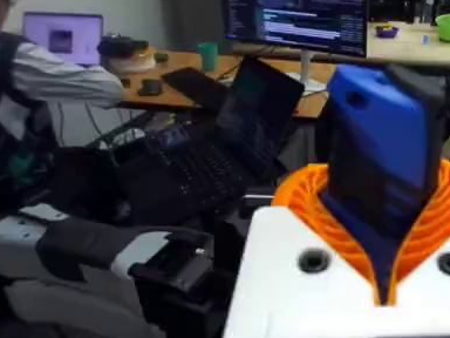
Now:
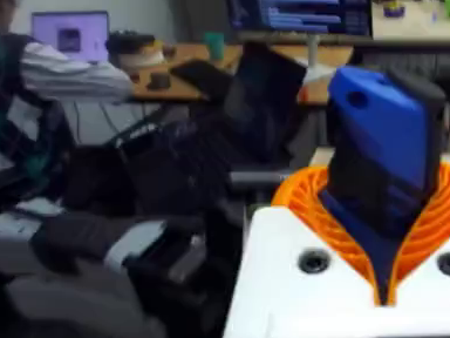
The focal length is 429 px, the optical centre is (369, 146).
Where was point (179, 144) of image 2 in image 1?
[171, 152]
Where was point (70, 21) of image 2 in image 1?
[63, 23]
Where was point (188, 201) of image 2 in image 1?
[178, 208]
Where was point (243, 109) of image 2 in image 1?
[237, 120]
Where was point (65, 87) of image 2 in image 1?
[55, 89]
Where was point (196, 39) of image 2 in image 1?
[188, 48]
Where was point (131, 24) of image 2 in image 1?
[123, 29]
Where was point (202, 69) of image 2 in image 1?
[194, 78]
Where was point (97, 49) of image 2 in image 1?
[89, 52]
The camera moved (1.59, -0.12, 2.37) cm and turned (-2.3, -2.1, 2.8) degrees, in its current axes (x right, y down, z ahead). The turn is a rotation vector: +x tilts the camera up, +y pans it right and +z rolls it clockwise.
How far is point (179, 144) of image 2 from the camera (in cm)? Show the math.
In image 1: (171, 152)
Lens distortion: small
Without the rotation = (171, 152) rotated by (2.3, 2.1, -2.8) degrees = (190, 144)
Shift in x = 190 - 179 = 11 px
Pixels from centre = 190 - 369 = -179 px
Depth = (focal length * move right - pixels from centre * move ahead) / shift = (429 * 1.59 - (-179) * 2.37) / 11 = (682.11 - (-424.23)) / 11 = 1106.34 / 11 = 100.6 cm
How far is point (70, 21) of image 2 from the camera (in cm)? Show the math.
In image 1: (63, 23)
Lens distortion: small
Without the rotation = (63, 23) rotated by (2.3, 2.1, -2.8) degrees = (77, 22)
Shift in x = 77 - 70 = 7 px, too small to triangulate
Depth by eye: about 172.9 cm
